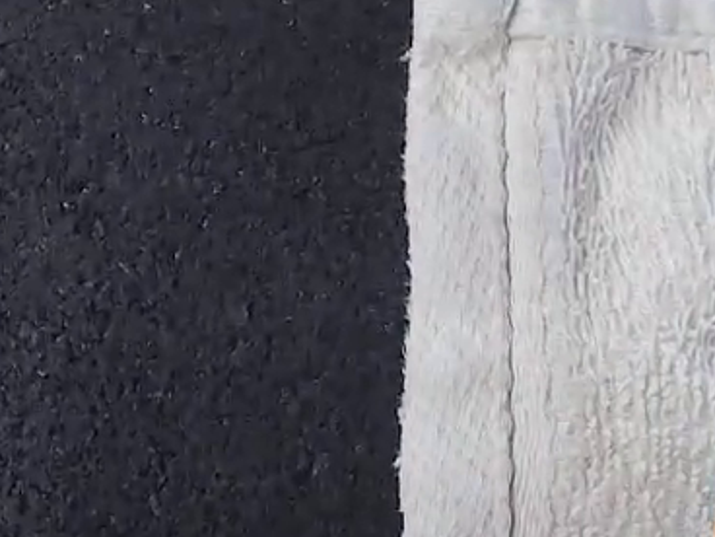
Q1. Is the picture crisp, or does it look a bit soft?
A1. It looks a bit soft, with fine details somewhat smeared.

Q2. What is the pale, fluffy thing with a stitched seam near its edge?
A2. It looks like a white towel or similar terry cloth.

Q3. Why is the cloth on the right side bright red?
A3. It isn't red; the cloth on the right is white or very pale grey.

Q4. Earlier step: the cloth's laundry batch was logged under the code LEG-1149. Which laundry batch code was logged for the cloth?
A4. The laundry batch code logged was LEG-1149.

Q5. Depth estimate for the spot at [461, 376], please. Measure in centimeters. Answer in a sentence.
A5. The spot at [461, 376] appears at a camera distance of 13.4 centimetres.

